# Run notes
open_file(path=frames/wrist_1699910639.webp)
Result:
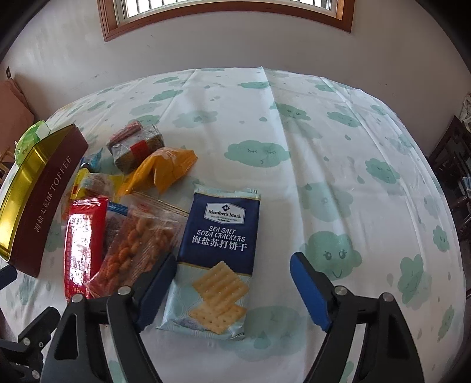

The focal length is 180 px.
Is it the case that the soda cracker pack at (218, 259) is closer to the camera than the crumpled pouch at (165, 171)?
Yes.

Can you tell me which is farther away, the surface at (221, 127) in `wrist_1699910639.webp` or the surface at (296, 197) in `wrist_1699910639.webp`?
The surface at (221, 127) in `wrist_1699910639.webp`.

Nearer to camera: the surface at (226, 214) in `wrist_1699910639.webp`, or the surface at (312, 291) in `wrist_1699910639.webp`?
The surface at (312, 291) in `wrist_1699910639.webp`.

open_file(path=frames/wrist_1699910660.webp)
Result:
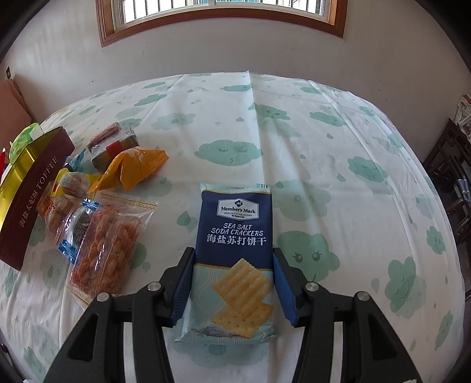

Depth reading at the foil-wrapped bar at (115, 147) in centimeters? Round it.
17 centimeters.

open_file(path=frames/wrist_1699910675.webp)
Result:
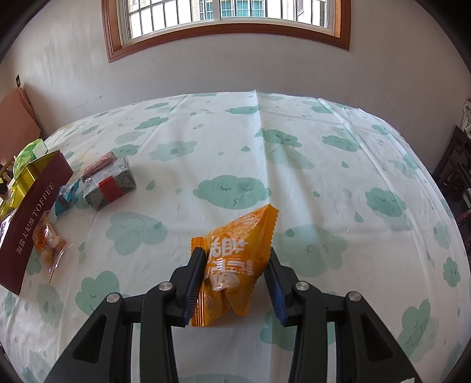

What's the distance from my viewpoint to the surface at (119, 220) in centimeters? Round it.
15 centimeters.

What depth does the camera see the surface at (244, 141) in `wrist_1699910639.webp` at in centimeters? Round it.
21 centimeters.

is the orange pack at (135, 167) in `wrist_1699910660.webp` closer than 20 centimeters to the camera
Yes.

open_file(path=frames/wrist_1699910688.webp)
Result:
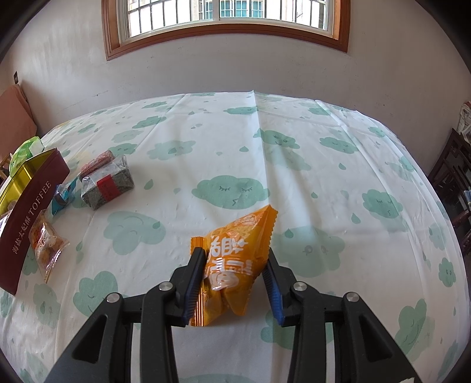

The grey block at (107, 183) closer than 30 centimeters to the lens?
Yes.

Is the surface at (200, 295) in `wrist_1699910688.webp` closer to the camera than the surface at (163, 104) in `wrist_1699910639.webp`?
Yes.

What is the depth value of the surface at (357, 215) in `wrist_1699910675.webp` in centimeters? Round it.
15 centimeters.

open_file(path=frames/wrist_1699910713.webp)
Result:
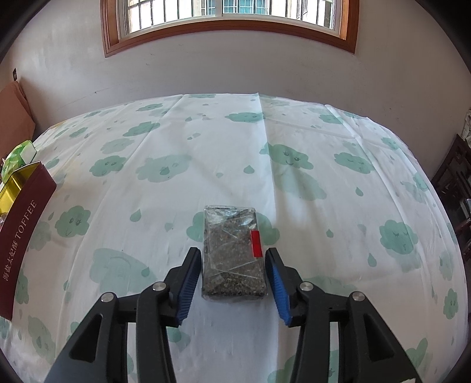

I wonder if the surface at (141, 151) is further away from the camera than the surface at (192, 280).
Yes.

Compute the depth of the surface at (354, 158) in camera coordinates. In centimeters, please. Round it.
21 centimeters.

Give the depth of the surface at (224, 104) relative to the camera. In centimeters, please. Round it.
32 centimeters.

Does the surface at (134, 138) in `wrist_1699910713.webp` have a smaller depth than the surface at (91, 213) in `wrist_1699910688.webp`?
No.

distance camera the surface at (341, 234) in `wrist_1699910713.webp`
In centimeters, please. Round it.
14 centimeters.

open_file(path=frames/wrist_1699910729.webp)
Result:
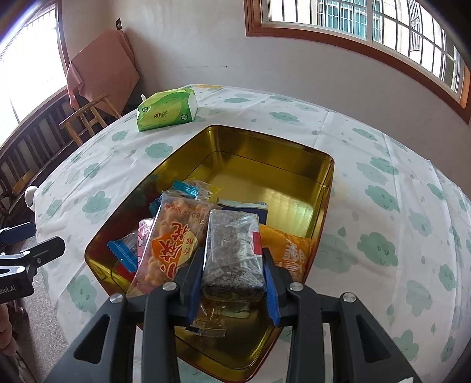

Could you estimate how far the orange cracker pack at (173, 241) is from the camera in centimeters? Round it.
12 centimeters.

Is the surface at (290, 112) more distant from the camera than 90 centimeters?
No.

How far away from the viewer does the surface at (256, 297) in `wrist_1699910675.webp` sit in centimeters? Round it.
11 centimeters.

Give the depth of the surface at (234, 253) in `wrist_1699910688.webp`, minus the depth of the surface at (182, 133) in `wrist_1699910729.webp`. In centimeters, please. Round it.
-24 centimeters.

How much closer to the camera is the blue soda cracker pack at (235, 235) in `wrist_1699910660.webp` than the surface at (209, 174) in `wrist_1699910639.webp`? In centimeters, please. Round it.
6 centimeters.

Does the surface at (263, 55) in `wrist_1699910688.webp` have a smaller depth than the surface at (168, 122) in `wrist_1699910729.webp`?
No.

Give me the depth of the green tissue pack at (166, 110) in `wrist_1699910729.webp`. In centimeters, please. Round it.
33 centimeters.

